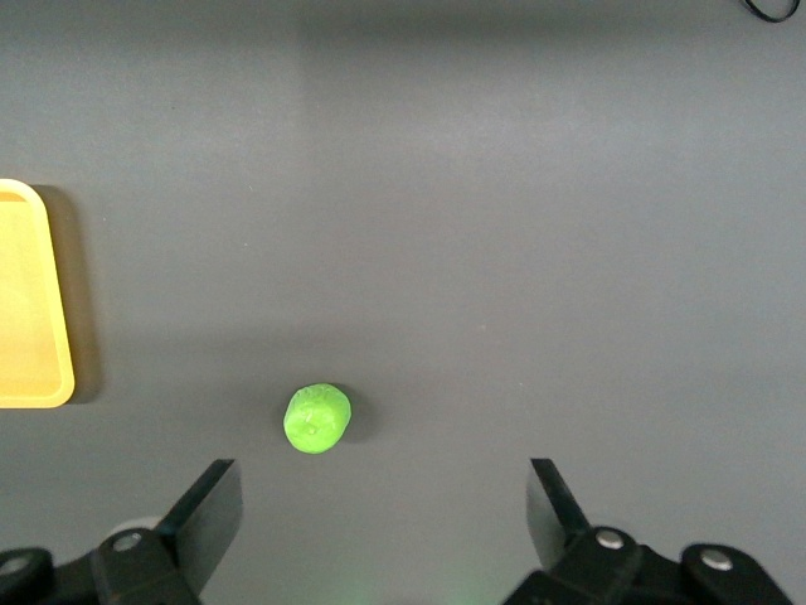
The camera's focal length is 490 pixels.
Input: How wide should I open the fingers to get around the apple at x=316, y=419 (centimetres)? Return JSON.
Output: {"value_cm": 7.1}
